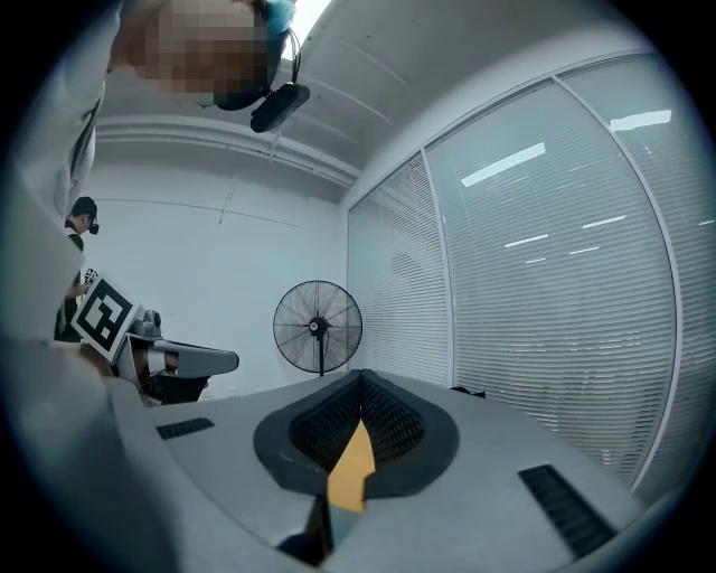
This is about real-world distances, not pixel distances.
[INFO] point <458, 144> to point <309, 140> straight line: 7 ft
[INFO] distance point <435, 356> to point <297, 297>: 4 ft
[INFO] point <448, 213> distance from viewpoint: 3 ft
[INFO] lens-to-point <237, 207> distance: 5 ft
